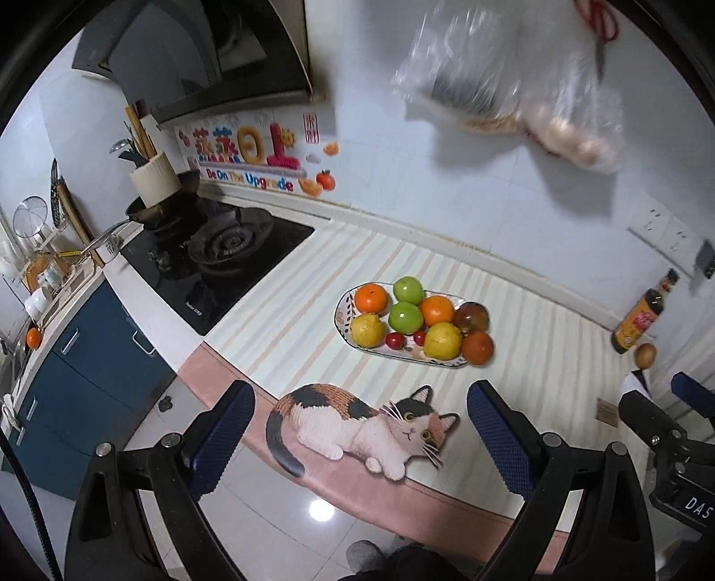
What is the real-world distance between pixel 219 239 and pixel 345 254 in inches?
14.13

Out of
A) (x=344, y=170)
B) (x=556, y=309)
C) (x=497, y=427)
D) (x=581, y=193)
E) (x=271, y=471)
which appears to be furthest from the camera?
(x=271, y=471)

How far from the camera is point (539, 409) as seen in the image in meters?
0.380

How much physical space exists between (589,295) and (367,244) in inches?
22.08

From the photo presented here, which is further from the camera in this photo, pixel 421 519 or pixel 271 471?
pixel 271 471

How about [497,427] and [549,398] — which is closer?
[497,427]

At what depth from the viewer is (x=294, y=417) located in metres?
0.399

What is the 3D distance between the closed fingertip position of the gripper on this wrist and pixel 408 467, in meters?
0.304

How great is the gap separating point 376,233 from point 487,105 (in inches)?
17.23

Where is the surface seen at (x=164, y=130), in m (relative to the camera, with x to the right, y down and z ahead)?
(-0.819, -0.727, 0.755)

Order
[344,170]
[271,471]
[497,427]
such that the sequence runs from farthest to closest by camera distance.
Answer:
[271,471]
[344,170]
[497,427]

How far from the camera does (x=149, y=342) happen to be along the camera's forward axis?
499mm

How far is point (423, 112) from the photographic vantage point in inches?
16.41

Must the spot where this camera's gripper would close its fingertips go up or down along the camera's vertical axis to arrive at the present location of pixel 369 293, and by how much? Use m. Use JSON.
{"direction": "up", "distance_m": 0.053}

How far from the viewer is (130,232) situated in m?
0.814

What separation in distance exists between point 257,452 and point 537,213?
2.177 feet

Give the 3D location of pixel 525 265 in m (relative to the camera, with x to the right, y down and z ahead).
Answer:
(0.372, -0.085, 0.532)

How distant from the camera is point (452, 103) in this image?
296 mm

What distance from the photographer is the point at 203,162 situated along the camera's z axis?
86.0 centimetres

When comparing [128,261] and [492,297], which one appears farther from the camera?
[128,261]

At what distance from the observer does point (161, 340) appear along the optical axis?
0.493 m

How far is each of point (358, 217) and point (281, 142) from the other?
0.998ft

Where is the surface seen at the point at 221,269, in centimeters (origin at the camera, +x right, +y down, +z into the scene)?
(-34.0, -8.5, 61.3)

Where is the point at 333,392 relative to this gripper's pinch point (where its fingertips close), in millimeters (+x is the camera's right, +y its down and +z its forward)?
(-42, 109, 298)

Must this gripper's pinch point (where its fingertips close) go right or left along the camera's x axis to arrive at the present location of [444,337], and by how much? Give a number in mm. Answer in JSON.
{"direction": "right", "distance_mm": 133}

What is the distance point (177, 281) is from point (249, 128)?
48.5cm

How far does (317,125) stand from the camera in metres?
0.547
